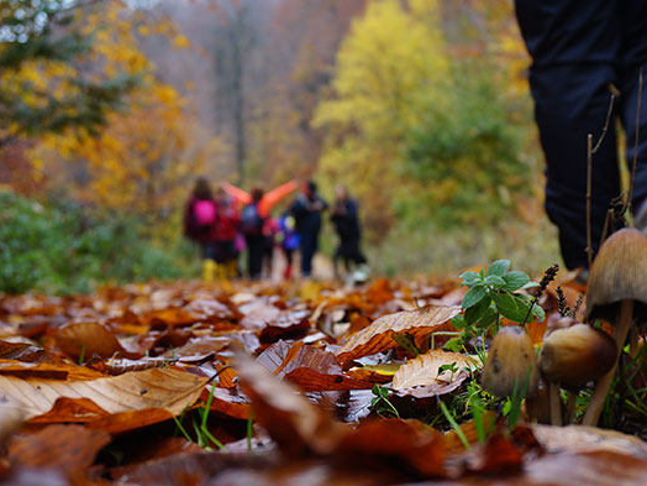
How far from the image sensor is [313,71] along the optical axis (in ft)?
164

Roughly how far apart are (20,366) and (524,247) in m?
9.18

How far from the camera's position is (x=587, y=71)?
1.82 m

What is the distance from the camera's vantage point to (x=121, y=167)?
1016 inches

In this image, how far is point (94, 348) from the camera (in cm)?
148

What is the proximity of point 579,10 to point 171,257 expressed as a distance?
1592cm

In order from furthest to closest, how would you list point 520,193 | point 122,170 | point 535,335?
point 122,170, point 520,193, point 535,335

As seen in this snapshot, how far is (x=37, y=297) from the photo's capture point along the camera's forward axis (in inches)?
217

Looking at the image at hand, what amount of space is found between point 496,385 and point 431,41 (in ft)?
117

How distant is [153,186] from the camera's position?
27.7 meters

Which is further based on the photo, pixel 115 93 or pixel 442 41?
pixel 442 41

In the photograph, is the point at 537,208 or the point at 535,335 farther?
the point at 537,208

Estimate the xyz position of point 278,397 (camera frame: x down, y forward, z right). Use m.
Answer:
(0.13, 0.51, -0.04)

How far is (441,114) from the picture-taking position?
57.7ft

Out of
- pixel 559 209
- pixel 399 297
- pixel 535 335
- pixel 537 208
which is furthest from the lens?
pixel 537 208

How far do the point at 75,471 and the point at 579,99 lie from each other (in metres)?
1.67

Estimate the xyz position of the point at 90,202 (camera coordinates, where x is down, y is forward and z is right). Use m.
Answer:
(-1.77, 27.59, -10.08)

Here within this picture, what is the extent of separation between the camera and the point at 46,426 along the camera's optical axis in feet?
2.67

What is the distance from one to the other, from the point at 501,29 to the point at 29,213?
38.4ft

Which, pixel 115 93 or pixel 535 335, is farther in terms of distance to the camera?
pixel 115 93

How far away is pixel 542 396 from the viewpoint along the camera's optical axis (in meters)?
0.75

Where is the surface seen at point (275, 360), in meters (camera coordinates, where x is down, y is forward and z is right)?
(0.21, 1.10, -0.08)

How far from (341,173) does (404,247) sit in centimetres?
1753
